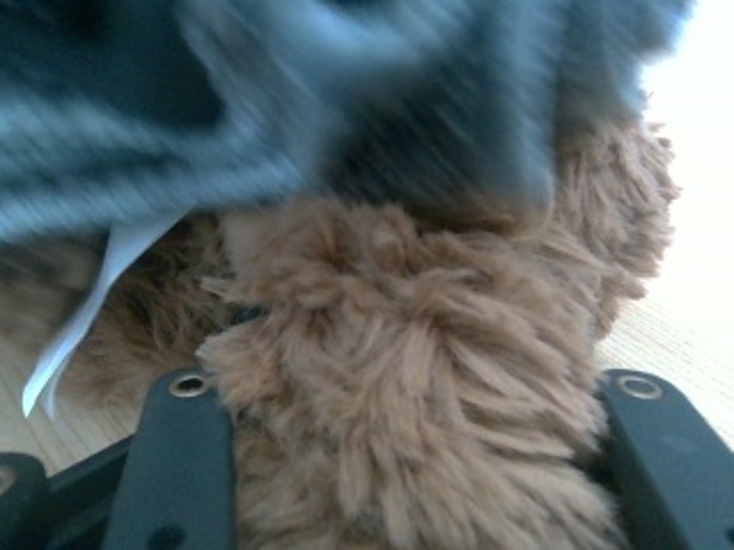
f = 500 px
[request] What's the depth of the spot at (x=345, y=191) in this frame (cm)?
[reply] 8.2
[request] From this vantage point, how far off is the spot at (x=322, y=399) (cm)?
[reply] 6.6
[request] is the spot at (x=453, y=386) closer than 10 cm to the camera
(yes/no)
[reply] yes
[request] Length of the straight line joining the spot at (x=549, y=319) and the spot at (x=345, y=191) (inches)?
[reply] 1.5
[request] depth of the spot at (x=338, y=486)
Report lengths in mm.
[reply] 62
